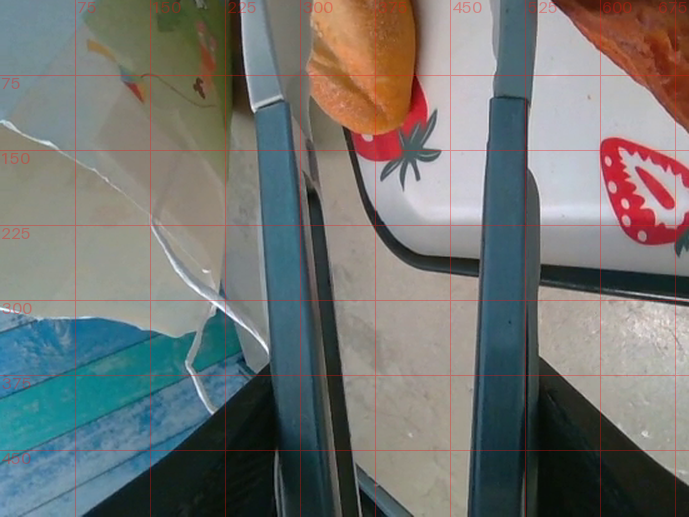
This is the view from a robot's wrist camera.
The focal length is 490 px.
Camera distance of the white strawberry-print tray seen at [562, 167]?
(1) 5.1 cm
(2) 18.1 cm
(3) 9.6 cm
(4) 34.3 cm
(2) 18.1 cm
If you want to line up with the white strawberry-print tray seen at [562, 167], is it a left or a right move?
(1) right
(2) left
(1) right
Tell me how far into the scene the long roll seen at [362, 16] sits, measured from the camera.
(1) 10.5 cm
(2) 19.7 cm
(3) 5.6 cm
(2) 19.7 cm
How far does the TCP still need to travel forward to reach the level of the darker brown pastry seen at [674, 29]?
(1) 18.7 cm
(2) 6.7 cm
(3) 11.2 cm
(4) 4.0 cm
(4) 4.0 cm
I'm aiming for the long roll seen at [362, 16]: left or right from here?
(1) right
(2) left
(2) left
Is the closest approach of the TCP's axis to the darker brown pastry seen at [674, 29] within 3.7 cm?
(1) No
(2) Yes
(1) No
